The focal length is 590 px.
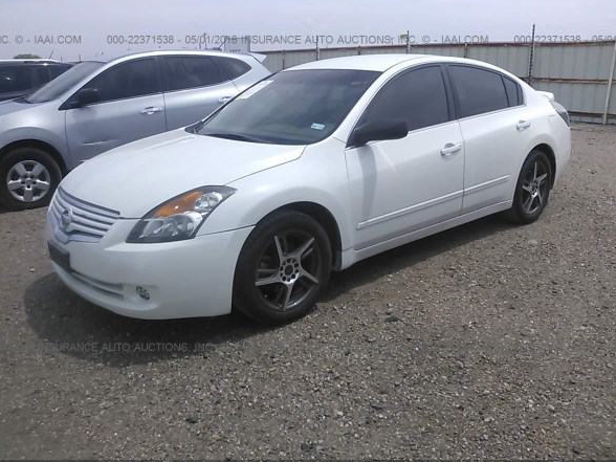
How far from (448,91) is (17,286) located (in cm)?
365

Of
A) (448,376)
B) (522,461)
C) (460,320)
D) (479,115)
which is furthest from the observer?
(479,115)

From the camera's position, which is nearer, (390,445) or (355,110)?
(390,445)

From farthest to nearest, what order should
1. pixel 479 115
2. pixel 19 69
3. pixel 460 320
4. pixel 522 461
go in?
pixel 19 69 > pixel 479 115 > pixel 460 320 > pixel 522 461

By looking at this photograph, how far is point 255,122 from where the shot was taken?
4.41m

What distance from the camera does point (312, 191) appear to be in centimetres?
369

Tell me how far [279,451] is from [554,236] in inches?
145

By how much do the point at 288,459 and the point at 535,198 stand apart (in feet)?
13.2

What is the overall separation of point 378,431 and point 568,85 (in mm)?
13151

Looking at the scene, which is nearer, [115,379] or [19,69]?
[115,379]

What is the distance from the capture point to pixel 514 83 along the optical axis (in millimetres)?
5472

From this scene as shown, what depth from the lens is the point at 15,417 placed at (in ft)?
9.36

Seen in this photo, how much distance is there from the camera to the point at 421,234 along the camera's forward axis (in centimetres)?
456

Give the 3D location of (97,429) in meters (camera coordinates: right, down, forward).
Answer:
(-0.98, 0.92, 2.75)

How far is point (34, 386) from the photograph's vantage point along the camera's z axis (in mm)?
3114

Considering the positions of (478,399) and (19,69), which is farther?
(19,69)

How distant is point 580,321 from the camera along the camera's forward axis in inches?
148

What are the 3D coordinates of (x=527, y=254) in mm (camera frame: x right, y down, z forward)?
(1807, 189, 4894)

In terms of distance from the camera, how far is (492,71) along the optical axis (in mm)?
5289

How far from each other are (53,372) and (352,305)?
1873 millimetres

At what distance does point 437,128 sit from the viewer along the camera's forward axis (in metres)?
4.55

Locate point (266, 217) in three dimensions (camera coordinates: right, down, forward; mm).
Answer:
(-245, -81, 3503)

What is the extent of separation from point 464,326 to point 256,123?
6.78ft
